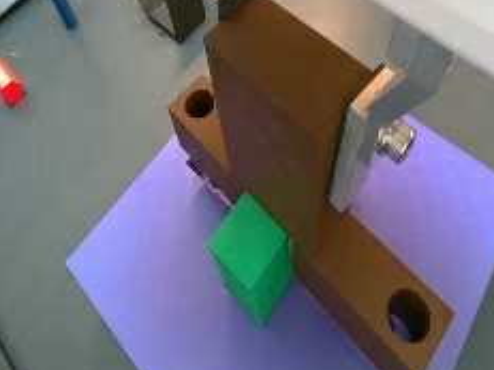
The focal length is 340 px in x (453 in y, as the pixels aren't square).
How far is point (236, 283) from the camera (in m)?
0.18
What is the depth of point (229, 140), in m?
0.17
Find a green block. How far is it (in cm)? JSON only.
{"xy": [253, 255], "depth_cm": 16.9}
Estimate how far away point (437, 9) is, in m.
0.06
